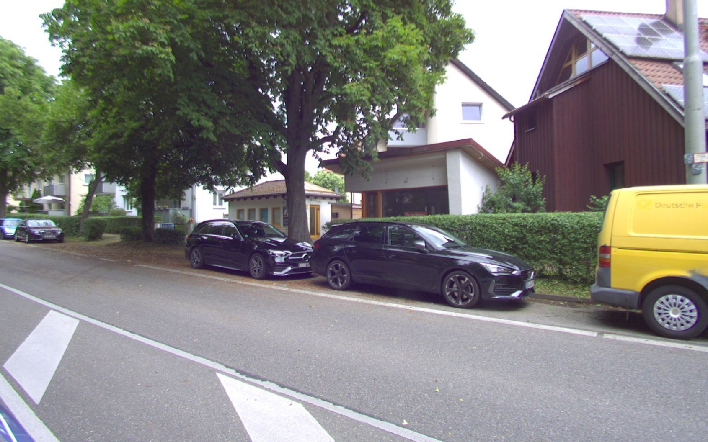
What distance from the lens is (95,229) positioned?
24.5 m

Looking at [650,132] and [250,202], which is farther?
[250,202]

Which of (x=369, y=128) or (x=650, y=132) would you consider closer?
(x=369, y=128)

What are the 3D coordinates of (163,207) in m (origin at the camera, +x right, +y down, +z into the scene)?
(-15.45, -1.07, 33.09)

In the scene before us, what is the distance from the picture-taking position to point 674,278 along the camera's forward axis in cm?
575

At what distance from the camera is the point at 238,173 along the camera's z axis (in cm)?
1959

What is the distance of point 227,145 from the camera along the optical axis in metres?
17.0

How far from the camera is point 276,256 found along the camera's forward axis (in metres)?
10.1

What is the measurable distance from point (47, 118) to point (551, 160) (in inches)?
795

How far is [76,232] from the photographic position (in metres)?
25.7

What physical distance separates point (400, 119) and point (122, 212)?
105 ft

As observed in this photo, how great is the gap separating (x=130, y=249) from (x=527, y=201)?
675 inches

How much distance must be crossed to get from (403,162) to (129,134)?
34.9ft

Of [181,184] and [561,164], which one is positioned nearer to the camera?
[561,164]

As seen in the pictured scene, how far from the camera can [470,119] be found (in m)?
30.9

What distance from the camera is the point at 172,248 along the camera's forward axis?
18386 mm

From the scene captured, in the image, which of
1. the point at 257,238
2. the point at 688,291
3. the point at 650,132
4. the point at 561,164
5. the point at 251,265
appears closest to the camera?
the point at 688,291

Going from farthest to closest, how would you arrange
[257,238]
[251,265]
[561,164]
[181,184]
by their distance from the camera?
[181,184] > [561,164] > [257,238] > [251,265]

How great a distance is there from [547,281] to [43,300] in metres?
9.66

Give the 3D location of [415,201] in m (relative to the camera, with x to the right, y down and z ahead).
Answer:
(3.24, -0.98, 22.30)

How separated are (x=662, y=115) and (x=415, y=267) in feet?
32.6

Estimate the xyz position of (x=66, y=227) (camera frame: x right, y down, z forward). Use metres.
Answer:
(-18.73, 0.40, 26.30)

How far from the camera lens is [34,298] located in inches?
288
